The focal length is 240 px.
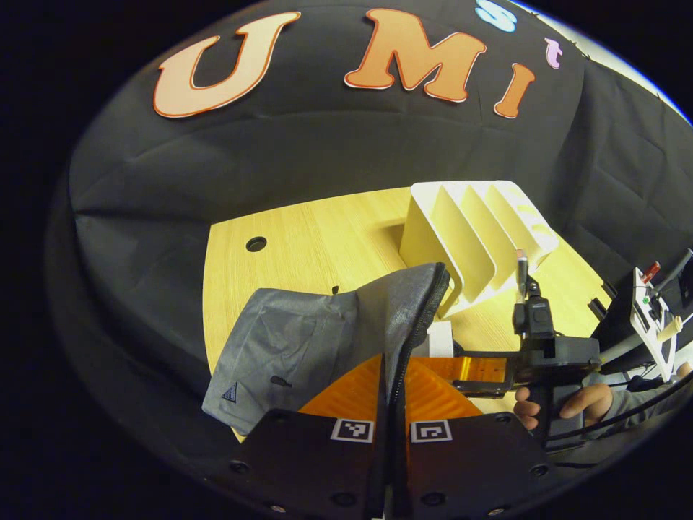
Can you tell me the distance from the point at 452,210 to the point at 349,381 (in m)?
0.193

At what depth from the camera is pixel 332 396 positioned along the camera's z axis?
0.084 metres

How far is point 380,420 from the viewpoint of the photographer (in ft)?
0.214

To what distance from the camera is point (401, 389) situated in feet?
0.287

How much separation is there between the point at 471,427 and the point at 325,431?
4.7cm

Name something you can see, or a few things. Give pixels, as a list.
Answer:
- cream shelf [473, 232]
- grey bag [303, 339]

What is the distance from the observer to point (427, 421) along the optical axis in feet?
0.186

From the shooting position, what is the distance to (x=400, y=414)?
0.227ft

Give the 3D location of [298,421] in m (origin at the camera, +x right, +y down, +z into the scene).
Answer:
(-0.020, 0.062, 0.060)

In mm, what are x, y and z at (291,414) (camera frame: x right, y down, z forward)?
(-23, 62, 65)

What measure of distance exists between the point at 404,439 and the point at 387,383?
0.041 meters

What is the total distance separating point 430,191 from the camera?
0.211 meters

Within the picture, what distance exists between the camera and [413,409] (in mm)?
71

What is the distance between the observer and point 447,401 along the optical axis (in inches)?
2.84

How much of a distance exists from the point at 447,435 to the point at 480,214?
239 mm
